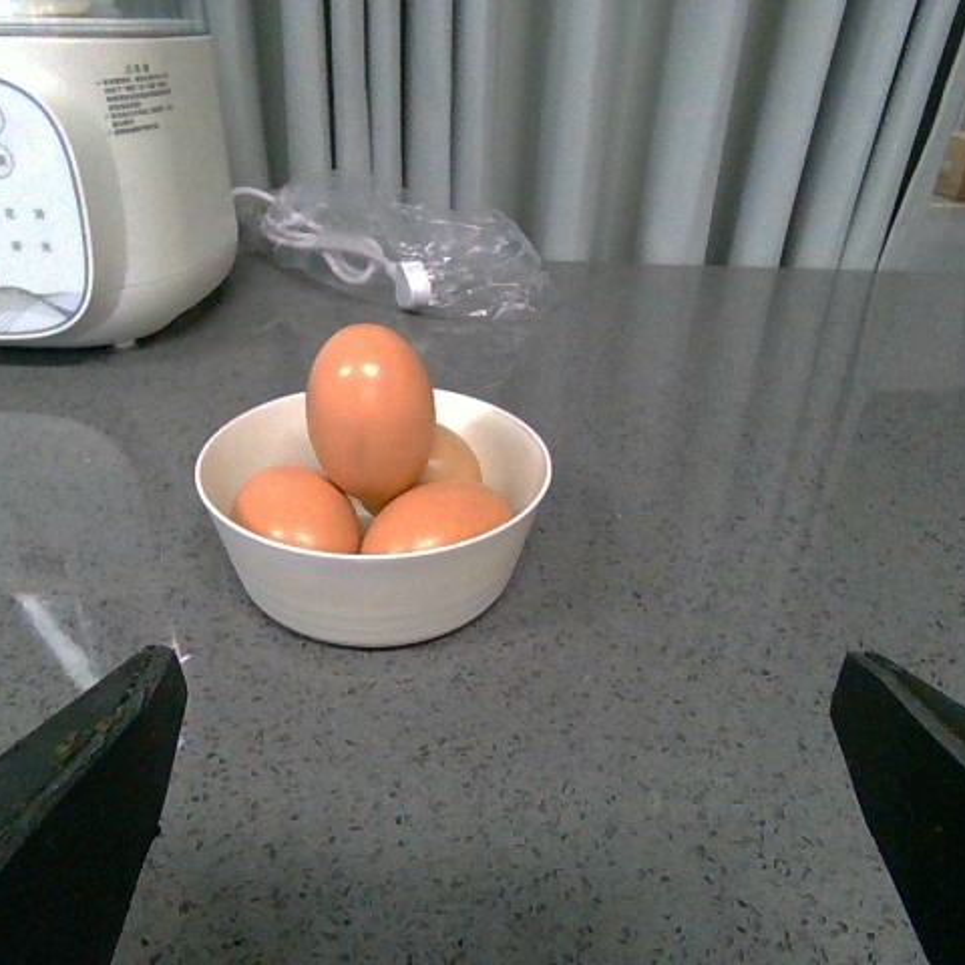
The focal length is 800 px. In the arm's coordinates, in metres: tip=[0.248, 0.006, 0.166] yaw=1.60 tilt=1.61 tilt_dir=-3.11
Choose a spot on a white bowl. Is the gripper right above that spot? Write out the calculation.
White bowl: at (372, 584)
Where the gripper would land: below the image
Gap right in the image ≈ -0.026 m
Gap up in the image ≈ 0.111 m
Image right, in the arm's axes = (cos(yaw), sin(yaw)) = (cos(1.60), sin(1.60)) = (-0.029, 1.000)
Image up, in the arm's axes = (-sin(yaw), cos(yaw)) = (-1.000, -0.029)
Move = gap right × image right + gap up × image up = -0.026 × (-0.029, 1.000) + 0.111 × (-1.000, -0.029) = (-0.110, -0.029) m
Target = tip + move = (0.248, 0.006) + (-0.110, -0.029) = (0.138, -0.023) m
Length of the move = √((-0.110)² + (-0.029)²) = 0.114 m
Lined up (within 0.02 m)? 0.114 ≥ 0.02, so no
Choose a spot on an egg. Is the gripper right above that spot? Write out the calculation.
Egg: at (370, 413)
Where the gripper would land: below the image
Gap right in the image ≈ -0.027 m
Gap up in the image ≈ 0.157 m
Image right, in the arm's axes = (cos(yaw), sin(yaw)) = (cos(1.60), sin(1.60)) = (-0.029, 1.000)
Image up, in the arm's axes = (-sin(yaw), cos(yaw)) = (-1.000, -0.029)
Move = gap right × image right + gap up × image up = -0.027 × (-0.029, 1.000) + 0.157 × (-1.000, -0.029) = (-0.156, -0.032) m
Target = tip + move = (0.248, 0.006) + (-0.156, -0.032) = (0.092, -0.026) m
Length of the move = √((-0.156)² + (-0.032)²) = 0.159 m
Lined up (within 0.02 m)? 0.159 ≥ 0.02, so no
